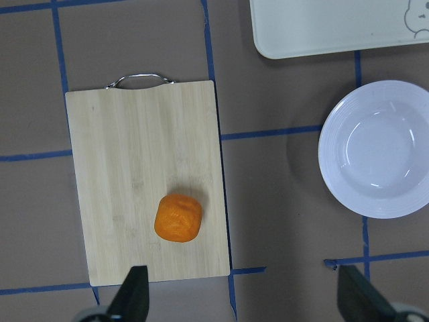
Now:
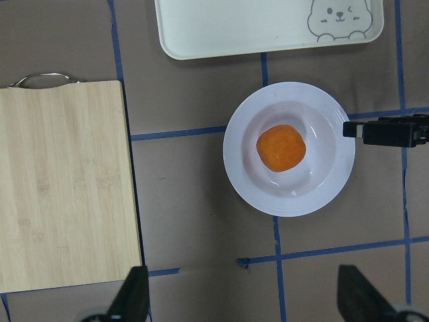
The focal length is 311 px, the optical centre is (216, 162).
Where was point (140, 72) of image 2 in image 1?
[232, 72]
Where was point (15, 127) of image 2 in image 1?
[112, 126]
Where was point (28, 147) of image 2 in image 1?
[124, 146]
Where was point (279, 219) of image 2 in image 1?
[368, 220]
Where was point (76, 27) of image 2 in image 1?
[171, 27]
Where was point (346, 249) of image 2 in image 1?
out of view
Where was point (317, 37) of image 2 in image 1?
[414, 33]
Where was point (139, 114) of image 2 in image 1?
[231, 113]
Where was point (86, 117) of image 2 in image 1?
[180, 117]
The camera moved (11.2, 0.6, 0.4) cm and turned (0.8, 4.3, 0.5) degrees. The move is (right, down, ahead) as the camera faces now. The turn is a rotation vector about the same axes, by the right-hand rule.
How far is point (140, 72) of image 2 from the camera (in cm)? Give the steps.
Same point in image 1: (232, 72)
Lens distortion: small
With the camera's turn undone = (232, 72) rotated by (-0.8, -4.3, -0.5) degrees = (208, 77)
Disparity in x = 208 - 140 = 68 px
Pixels from centre = 208 - 216 = -8 px
Depth = (focal length * move right - pixels from centre * move ahead) / disparity = (311 * 11.2 - (-8) * 0.4) / 68 = (3483.2 - (-3.2)) / 68 = 3486.4 / 68 = 51.3 cm
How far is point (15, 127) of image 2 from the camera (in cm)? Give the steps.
Same point in image 1: (112, 126)
Lens distortion: small
With the camera's turn undone = (112, 126) rotated by (-0.8, -4.3, -0.5) degrees = (85, 130)
Disparity in x = 85 - 15 = 70 px
Pixels from centre = 85 - 216 = -131 px
Depth = (focal length * move right - pixels from centre * move ahead) / disparity = (311 * 11.2 - (-131) * 0.4) / 70 = (3483.2 - (-52.4)) / 70 = 3535.6 / 70 = 50.5 cm
